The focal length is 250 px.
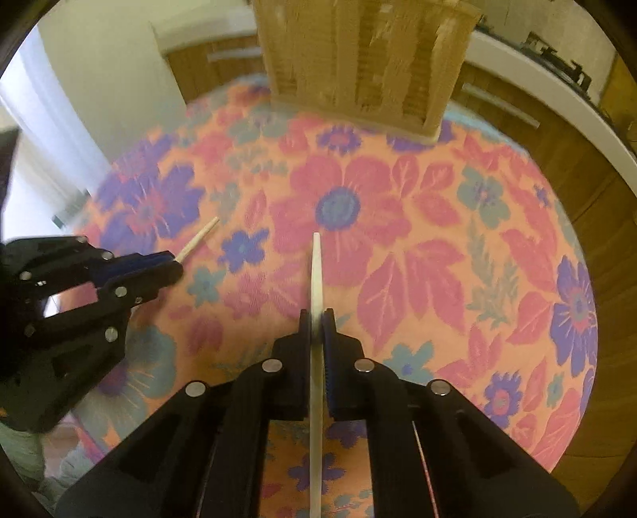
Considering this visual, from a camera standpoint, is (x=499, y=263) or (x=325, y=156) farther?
(x=325, y=156)

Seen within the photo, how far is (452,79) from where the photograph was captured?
0.13 meters

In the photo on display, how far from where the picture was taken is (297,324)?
14.2cm

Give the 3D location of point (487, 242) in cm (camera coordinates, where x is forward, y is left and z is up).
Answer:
(15.8, -13.2, 1.3)

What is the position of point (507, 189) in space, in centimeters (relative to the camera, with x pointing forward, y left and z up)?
(17.9, -18.6, 6.8)

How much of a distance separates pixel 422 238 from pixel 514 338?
0.344ft

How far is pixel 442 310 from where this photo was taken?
14.0 cm

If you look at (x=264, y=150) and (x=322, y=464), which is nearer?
(x=322, y=464)

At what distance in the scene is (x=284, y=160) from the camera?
195 mm

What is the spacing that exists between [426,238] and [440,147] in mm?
111

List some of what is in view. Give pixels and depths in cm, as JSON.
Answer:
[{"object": "tablecloth", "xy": [437, 240], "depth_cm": 16.0}, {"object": "basket", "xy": [358, 59], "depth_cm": 14.9}]

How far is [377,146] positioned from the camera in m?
0.20

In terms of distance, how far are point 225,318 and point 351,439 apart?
107mm

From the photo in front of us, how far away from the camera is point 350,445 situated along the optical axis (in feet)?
0.36

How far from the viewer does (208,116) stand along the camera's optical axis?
0.24 metres

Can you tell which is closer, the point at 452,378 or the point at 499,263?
the point at 452,378

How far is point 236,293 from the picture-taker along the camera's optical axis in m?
0.15

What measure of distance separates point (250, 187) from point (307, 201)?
0.05 metres
